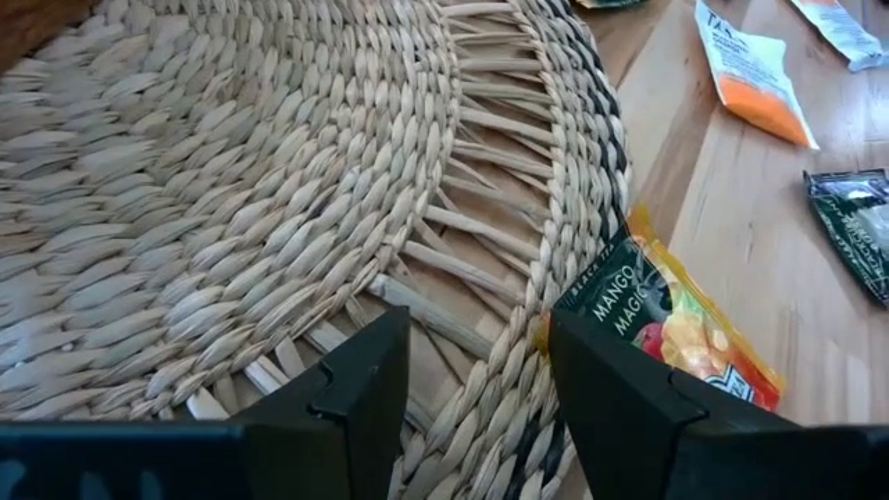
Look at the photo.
Point to a mango sachet, then give the depth in cm.
Answer:
(674, 327), 14 cm
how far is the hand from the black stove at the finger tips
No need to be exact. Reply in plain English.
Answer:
I don't see any black stove in this image.
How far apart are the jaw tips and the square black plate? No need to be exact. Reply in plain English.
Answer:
I can't find the square black plate in this picture.
